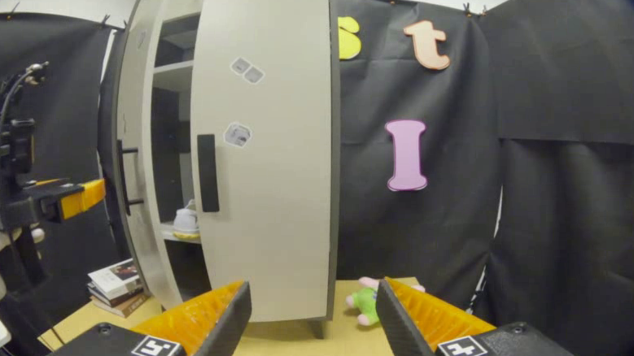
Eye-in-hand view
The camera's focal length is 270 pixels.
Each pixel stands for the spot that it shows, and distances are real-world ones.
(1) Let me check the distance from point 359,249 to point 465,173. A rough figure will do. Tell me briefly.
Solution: Roughly 588 millimeters.
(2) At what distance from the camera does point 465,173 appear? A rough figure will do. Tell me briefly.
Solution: Somewhere near 976 millimeters.
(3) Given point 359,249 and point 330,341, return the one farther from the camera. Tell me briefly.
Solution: It's point 359,249.
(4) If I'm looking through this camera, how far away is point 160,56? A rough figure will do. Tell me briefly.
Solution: Around 586 millimeters.
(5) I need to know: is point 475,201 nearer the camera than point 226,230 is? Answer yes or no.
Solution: No
